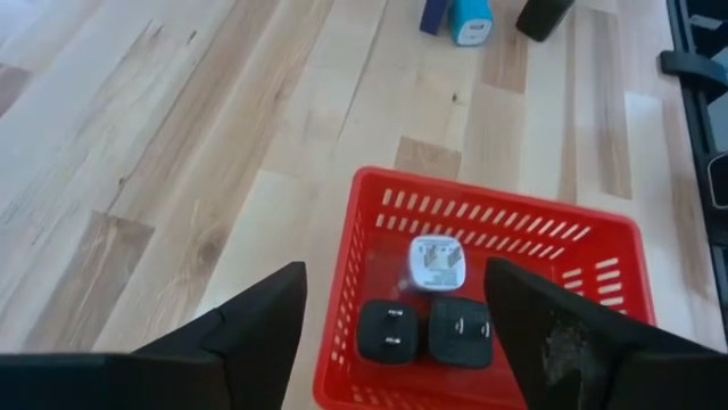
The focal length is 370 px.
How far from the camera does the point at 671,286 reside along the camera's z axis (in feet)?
0.80

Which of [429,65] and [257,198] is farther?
[429,65]

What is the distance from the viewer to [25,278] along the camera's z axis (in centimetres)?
20.5

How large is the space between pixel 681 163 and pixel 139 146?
40.6 cm

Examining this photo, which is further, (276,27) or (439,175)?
(276,27)

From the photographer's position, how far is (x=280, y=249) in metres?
0.23

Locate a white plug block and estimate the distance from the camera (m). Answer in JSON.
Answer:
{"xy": [436, 264], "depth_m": 0.194}

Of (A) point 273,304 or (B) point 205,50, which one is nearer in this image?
(A) point 273,304

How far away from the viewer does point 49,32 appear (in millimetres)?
279

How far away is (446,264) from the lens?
7.65 inches

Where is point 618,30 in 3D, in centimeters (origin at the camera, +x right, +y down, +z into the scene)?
(24.3, -17.2, 35.1)

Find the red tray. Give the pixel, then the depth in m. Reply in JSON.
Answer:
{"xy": [592, 246], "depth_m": 0.208}

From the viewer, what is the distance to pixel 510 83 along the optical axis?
0.31 meters

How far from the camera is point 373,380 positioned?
0.20m

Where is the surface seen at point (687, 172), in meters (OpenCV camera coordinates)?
(0.252, -0.028, 0.286)

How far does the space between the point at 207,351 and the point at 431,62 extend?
30.0 cm

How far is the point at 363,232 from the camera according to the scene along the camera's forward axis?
21.7 centimetres

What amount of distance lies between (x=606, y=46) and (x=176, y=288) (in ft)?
1.34
